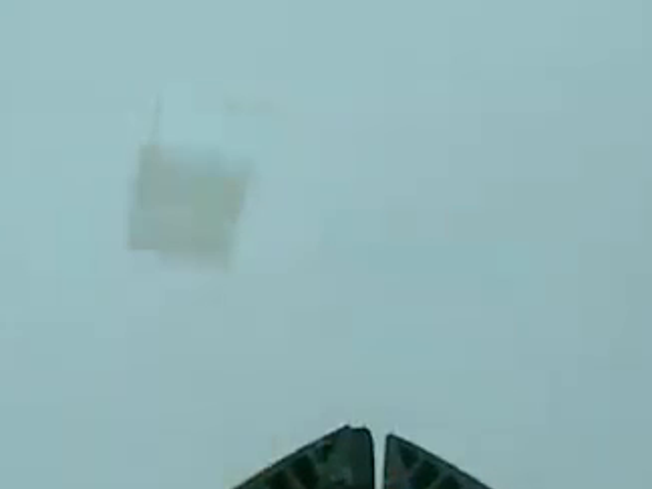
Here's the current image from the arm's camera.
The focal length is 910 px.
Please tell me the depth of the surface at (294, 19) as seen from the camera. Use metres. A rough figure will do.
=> About 0.48 m.
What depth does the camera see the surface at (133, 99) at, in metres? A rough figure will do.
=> About 0.50 m.
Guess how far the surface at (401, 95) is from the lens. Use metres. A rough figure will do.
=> About 0.49 m.
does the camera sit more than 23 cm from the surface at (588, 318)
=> Yes.
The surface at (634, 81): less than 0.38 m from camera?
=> No.
